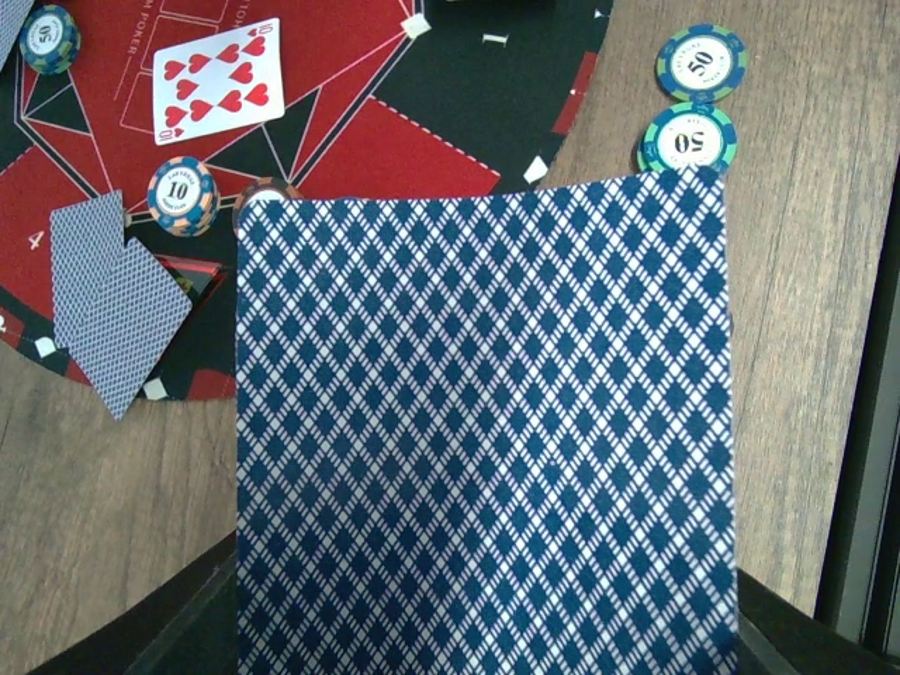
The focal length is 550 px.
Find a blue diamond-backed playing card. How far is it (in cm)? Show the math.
Position in the image: (485, 471)
Opposite edges: (238, 433), (730, 420)
Apparent size = sqrt((730 - 238)^2 + (433 - 420)^2) = 492 px
True size: about 5.8 cm
Depth = focal length * true size / apparent size = 550 * 5.8 / 492 = 6.5 cm
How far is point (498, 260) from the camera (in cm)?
6.6
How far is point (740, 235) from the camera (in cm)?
25.1
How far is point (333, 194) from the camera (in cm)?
29.6
